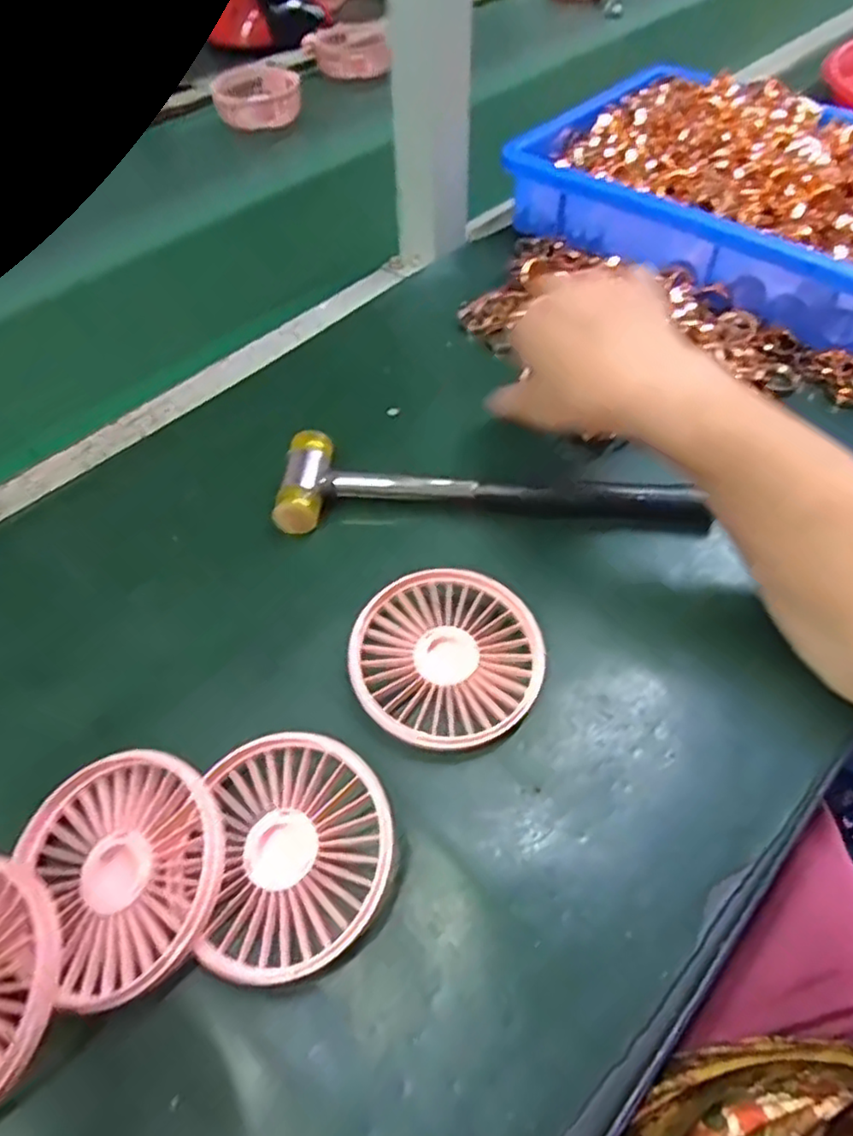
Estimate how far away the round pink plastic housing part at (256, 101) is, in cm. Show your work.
Edges: (211, 96), (301, 96)
True span ≈ 9.7 cm
Apparent span = 301 − 211 = 90 px
Focal length ≈ 680 px
Distance = focal length × true span ÷ apparent span = 680 × 9.7 ÷ 90 = 73.3 cm
